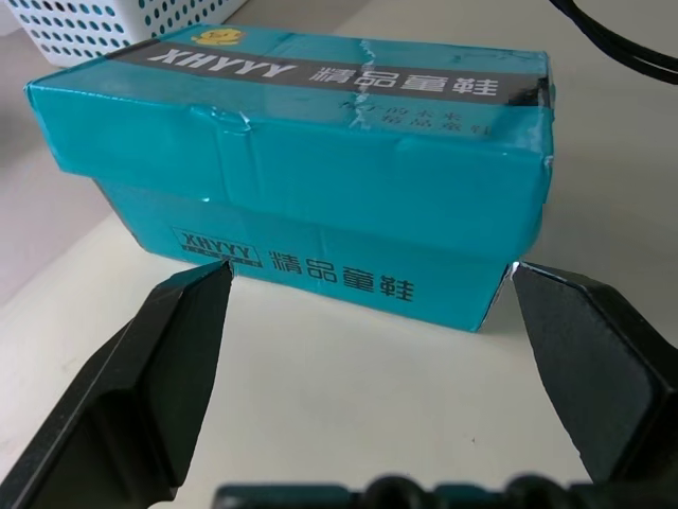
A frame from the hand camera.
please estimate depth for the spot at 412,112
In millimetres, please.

Approximately 121 millimetres.

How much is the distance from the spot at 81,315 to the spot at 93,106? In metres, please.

Approximately 0.10 metres.

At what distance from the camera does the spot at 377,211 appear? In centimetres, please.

Approximately 13 centimetres.

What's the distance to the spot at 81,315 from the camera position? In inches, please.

Approximately 8 inches.

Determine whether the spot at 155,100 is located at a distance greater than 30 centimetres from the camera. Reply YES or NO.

NO.

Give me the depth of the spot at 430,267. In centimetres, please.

Approximately 14 centimetres.

